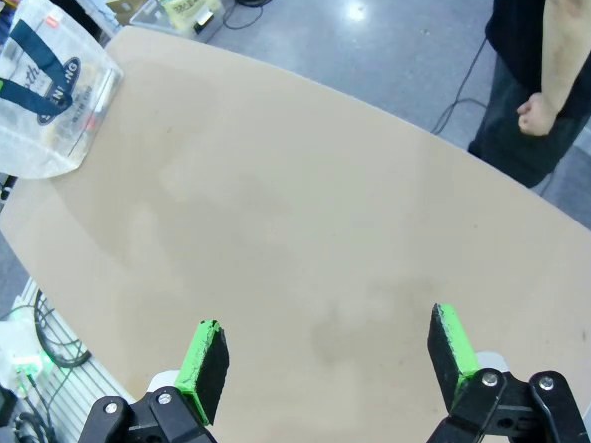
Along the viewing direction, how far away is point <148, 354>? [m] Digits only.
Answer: 0.505
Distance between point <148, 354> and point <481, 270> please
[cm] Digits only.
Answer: 50.1
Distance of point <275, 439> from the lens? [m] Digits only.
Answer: 0.435
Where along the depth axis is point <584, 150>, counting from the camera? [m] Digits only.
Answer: 1.204
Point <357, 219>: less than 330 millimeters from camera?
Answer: No.
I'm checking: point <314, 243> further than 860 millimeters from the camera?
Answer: No.
